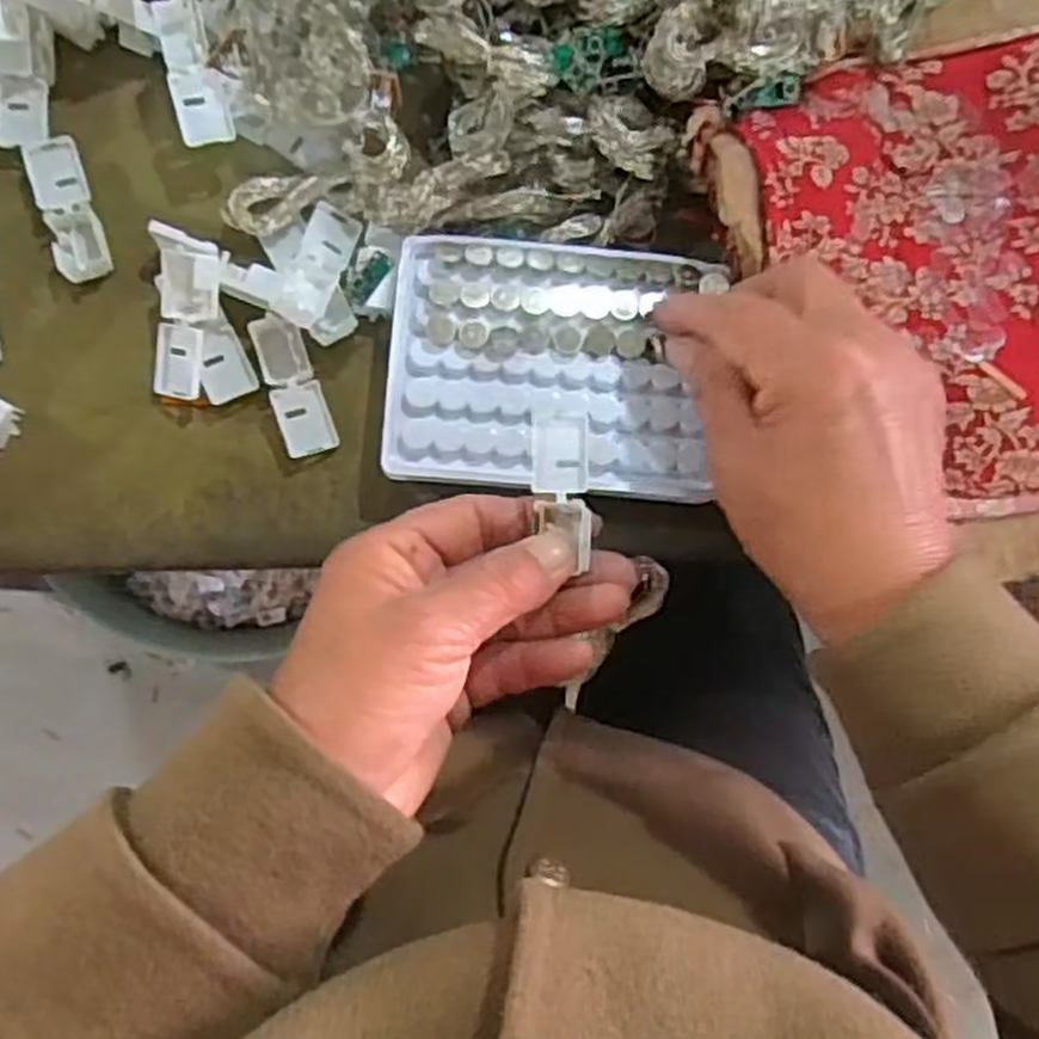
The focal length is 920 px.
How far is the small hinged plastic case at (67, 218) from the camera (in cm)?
36.2
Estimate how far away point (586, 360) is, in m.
0.34
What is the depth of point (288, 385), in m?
0.35
